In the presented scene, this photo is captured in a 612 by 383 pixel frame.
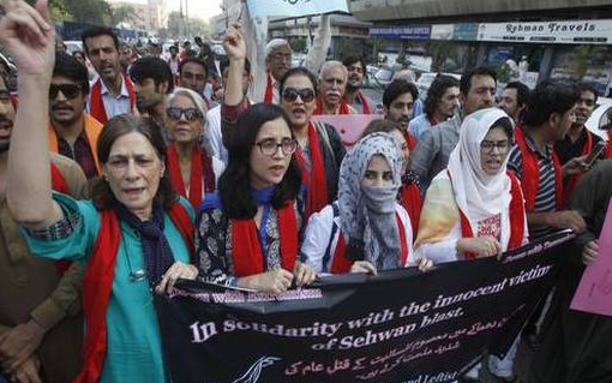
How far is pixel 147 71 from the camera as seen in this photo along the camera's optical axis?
355cm

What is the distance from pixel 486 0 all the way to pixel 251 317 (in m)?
27.4

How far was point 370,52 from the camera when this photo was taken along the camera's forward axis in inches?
1507

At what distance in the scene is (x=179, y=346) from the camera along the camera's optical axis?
5.18 feet

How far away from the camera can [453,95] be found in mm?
3830

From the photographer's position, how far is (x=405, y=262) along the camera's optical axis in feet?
6.79

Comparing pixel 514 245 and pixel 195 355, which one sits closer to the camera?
pixel 195 355

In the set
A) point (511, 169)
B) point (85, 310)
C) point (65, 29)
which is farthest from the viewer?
point (65, 29)

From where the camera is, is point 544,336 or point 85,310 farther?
point 544,336

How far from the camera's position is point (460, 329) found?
6.81 feet

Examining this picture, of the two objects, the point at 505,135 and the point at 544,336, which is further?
the point at 544,336

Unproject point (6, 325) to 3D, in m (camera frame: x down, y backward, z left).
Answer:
(0.59, -1.71, 1.32)

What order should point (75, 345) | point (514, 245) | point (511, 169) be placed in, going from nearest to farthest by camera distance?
point (75, 345) < point (514, 245) < point (511, 169)

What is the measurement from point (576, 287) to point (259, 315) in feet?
6.68

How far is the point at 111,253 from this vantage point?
1530mm

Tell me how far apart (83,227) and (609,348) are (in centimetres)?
300

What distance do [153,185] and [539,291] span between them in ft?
7.45

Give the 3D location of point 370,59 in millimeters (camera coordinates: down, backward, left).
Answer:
(-12807, -36147, -6247)

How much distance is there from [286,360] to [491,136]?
1.66 meters

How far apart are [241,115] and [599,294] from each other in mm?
2242

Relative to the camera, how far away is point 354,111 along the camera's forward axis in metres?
4.40

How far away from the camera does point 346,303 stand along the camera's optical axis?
1699 millimetres

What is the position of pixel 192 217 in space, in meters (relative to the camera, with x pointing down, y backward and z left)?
(0.13, -1.91, 0.57)
